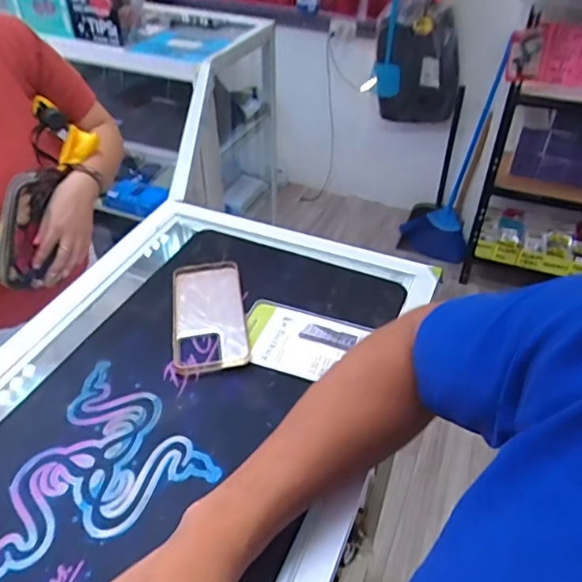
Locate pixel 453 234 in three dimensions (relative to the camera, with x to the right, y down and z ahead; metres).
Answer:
(0.741, -0.258, 2.461)

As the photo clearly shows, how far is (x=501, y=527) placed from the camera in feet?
0.803

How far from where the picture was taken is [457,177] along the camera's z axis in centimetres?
254.7

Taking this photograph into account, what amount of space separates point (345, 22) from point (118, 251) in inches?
55.13

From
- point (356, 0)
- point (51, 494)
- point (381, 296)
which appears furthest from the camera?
point (356, 0)

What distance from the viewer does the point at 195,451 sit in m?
0.482

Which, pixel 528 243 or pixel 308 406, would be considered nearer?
pixel 308 406

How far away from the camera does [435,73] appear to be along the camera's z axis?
2.063 metres

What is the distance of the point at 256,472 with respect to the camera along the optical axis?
1.296 feet

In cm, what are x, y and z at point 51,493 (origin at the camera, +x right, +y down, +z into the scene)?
(-20.0, 16.9, 45.1)

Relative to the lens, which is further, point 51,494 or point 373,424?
point 51,494

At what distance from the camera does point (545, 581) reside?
20.7 centimetres

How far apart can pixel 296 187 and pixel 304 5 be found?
3.227 ft

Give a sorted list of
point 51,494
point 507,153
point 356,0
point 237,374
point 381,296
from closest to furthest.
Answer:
1. point 51,494
2. point 237,374
3. point 381,296
4. point 356,0
5. point 507,153

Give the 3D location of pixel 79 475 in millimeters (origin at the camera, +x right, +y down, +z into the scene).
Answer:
(-182, 159, 465)

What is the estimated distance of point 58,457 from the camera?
18.81 inches

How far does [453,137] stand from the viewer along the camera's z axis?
2.571m

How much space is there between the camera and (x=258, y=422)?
0.509 metres

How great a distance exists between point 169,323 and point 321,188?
2.288m

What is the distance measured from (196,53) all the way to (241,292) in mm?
838

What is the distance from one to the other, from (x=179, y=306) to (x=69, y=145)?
1.329 feet

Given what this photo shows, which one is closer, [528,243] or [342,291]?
[342,291]

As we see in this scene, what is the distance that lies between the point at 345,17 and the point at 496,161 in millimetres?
812
